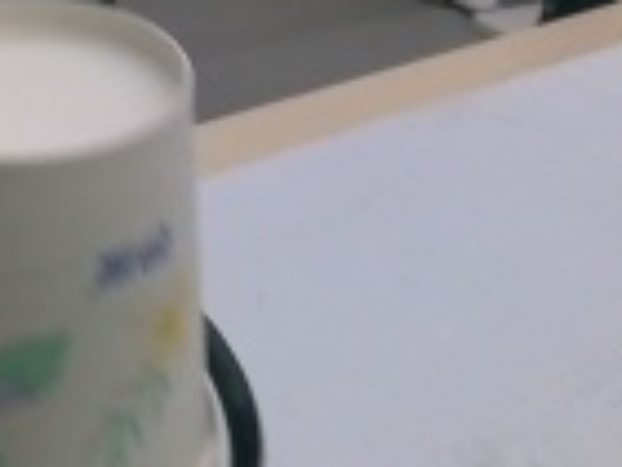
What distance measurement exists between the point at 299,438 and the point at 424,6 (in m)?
2.183

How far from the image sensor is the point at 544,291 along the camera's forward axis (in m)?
0.446

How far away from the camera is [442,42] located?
7.423 ft

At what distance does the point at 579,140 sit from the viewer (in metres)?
0.570

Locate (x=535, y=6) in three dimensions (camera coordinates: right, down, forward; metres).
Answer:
(0.537, -0.554, 2.400)

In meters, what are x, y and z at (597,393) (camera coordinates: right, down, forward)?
(0.111, 0.062, 0.396)

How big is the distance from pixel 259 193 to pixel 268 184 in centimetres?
1.1

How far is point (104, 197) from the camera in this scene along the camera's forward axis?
5.32 inches

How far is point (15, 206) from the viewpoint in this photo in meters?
0.129

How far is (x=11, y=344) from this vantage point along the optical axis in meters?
0.139

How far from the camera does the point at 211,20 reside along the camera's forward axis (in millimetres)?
2225

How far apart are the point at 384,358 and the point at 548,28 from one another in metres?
0.448

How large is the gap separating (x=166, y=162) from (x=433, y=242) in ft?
1.093

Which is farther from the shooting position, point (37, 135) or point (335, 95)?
point (335, 95)

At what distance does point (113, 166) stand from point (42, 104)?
0.055ft

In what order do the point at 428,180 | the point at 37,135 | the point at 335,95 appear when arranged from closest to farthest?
the point at 37,135 < the point at 428,180 < the point at 335,95

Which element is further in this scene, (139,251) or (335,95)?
(335,95)

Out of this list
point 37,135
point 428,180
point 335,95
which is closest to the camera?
point 37,135

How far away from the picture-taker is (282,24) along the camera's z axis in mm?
2250

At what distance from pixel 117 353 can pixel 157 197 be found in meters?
0.025

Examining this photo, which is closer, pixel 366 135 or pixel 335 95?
pixel 366 135

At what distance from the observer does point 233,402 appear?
0.195 metres

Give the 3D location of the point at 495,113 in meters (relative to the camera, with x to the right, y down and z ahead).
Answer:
(0.107, -0.072, 0.586)
